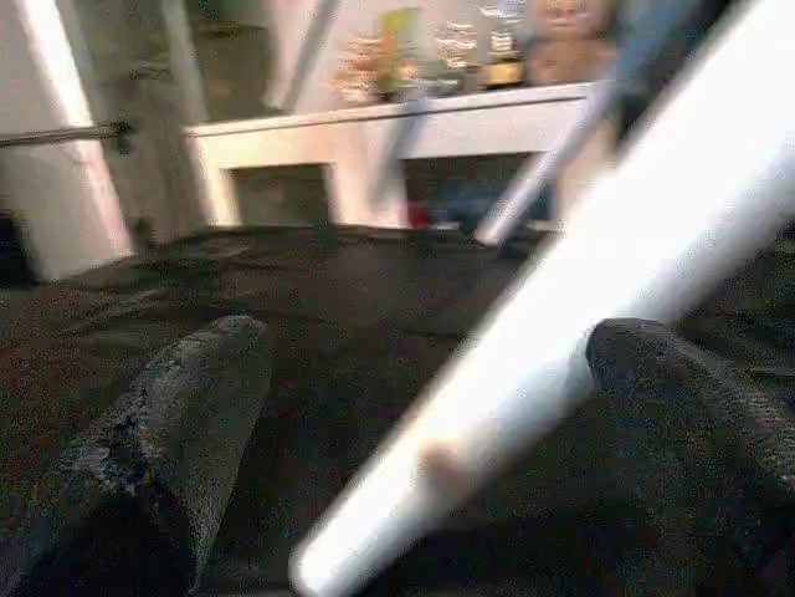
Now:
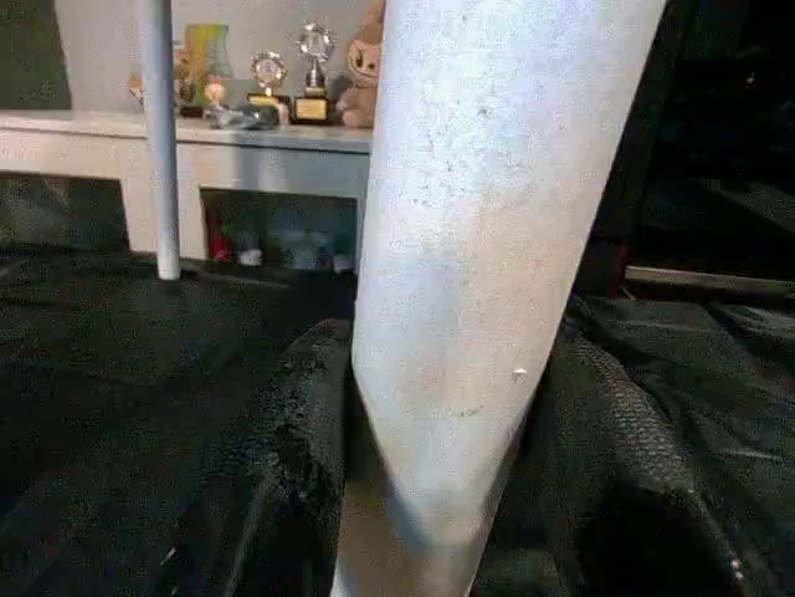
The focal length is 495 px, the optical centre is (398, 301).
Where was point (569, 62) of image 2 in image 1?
out of view
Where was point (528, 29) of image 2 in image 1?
out of view
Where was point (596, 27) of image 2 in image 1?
out of view
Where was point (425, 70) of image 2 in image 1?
out of view
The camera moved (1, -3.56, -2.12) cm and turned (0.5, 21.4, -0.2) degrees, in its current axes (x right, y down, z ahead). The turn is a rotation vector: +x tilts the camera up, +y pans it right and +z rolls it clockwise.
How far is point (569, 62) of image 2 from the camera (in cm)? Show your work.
Match in image 1: out of view, so can't triangulate
Depth ≈ 6.0 cm
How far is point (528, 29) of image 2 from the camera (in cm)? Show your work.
Match in image 1: out of view, so can't triangulate
Depth ≈ 5.9 cm
